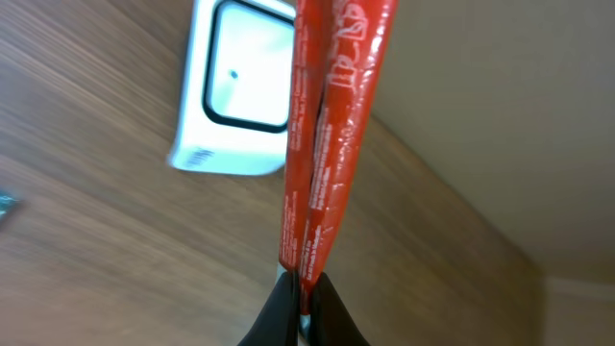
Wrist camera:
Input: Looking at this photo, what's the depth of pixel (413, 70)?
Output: About 32.4 centimetres
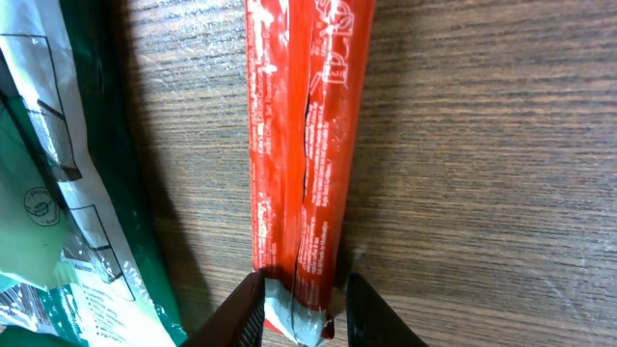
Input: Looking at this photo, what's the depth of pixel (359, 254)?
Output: About 9.3 centimetres
